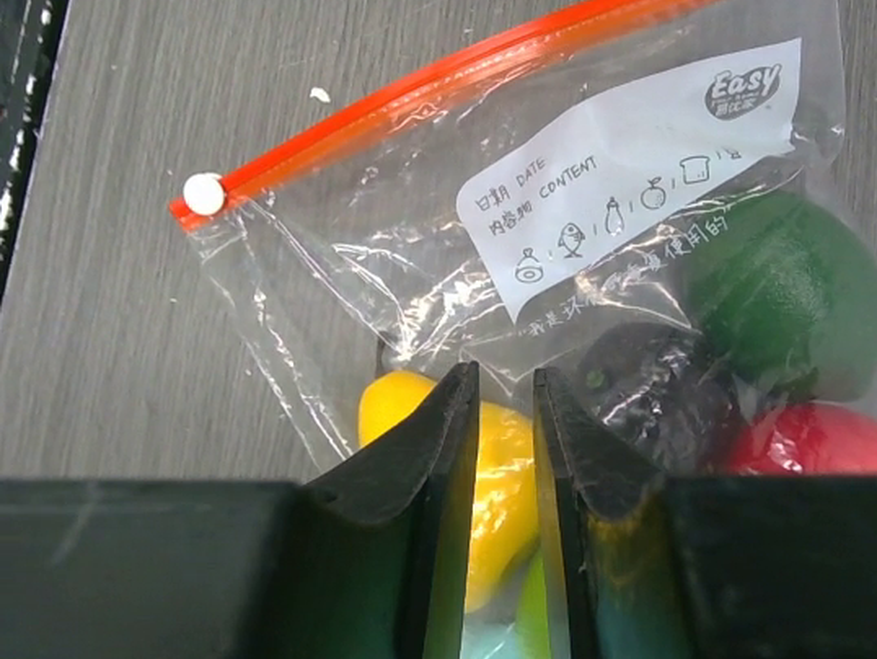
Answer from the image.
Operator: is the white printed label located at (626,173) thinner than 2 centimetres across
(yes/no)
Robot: No.
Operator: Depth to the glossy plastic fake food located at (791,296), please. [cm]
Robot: Maybe 22.2 centimetres.
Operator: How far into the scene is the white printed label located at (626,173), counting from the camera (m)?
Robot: The depth is 0.226 metres.
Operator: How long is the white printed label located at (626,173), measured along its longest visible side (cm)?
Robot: Around 13.1 centimetres, longest side.
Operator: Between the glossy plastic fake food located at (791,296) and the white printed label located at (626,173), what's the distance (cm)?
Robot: 7.1 centimetres
